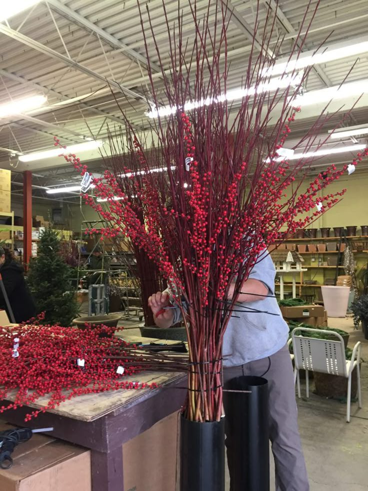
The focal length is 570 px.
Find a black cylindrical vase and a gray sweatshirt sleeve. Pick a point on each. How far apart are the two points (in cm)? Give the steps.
Black cylindrical vase: at (248, 434), depth ≈ 279.0 cm
Gray sweatshirt sleeve: at (264, 271), depth ≈ 298.5 cm
Gap in the image plane ≈ 80.2 cm
Depth gap = 298.5 - 279.0 = 19.5 cm
Straight-line distance = sqrt(gap in the image plane^2 + depth gap^2) = sqrt(80.2^2 + 19.5^2) = 82.5 cm
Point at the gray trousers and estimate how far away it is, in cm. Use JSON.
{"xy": [278, 418], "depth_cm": 328.4}
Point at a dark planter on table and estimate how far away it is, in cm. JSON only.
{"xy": [164, 333], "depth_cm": 408.0}
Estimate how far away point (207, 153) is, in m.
2.524
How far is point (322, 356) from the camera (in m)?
5.877
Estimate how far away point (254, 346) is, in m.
3.224
